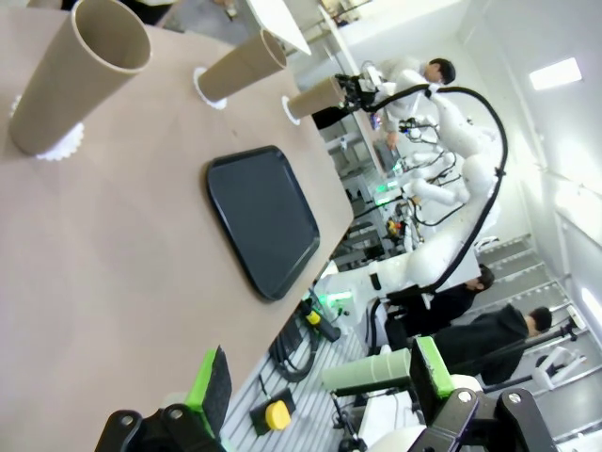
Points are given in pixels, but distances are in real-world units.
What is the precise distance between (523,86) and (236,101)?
4.10m

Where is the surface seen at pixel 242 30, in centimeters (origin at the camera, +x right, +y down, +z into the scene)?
(-65.5, -227.9, 340.1)

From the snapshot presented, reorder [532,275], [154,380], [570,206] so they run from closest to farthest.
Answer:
[154,380], [570,206], [532,275]

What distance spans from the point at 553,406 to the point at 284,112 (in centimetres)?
326.6

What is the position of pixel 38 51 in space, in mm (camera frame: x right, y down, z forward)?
(-321, -221, 288)

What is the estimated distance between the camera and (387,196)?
103.41 inches

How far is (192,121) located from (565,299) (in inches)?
175.92

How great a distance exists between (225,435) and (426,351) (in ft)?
1.88

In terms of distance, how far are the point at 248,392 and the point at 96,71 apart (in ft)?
2.09

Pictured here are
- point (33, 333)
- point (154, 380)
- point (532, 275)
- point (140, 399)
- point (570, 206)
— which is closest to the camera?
point (33, 333)

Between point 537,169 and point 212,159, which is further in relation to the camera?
point 537,169

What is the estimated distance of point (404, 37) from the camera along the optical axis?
3.67m

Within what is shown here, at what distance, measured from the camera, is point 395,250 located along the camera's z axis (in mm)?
2687

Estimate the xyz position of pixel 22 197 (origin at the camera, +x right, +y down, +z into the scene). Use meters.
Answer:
(-0.269, -0.033, 0.253)

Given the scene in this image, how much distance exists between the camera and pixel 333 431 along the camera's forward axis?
875 mm

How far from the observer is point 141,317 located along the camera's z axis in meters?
0.35

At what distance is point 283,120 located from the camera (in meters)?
0.92

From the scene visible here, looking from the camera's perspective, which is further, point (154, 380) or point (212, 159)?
point (212, 159)

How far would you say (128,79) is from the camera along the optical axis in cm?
23.5

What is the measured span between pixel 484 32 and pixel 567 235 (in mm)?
2859

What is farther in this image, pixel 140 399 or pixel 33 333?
pixel 140 399

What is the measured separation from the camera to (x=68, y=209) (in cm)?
30.2

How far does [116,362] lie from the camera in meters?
0.30
